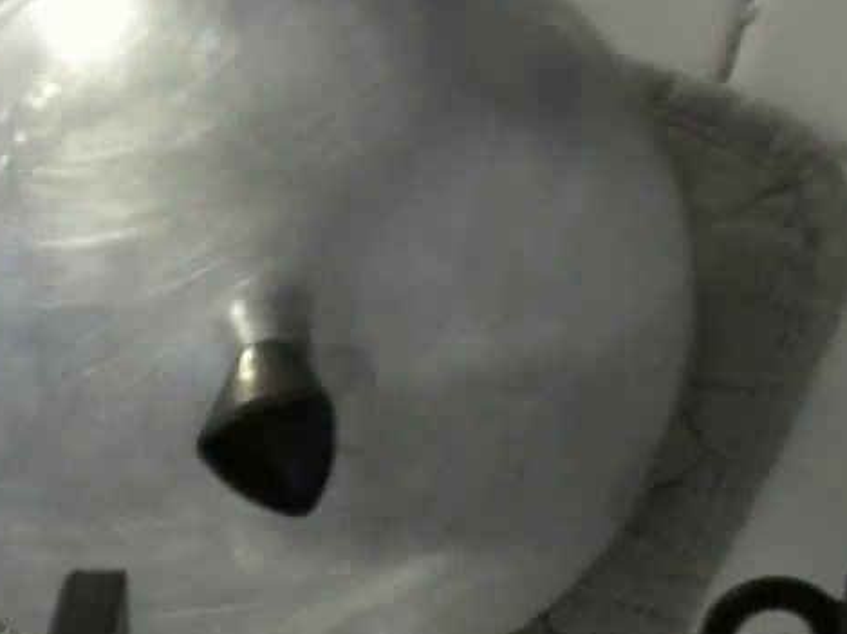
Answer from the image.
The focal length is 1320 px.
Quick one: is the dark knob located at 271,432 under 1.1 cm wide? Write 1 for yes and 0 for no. 0
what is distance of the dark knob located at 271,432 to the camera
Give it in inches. The dark knob located at 271,432 is at a depth of 7.9 in.
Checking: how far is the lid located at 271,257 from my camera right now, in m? The lid located at 271,257 is at a depth of 0.218 m.
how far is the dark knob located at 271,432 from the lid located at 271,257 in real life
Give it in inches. The dark knob located at 271,432 lies at a distance from the lid located at 271,257 of about 1.3 in.
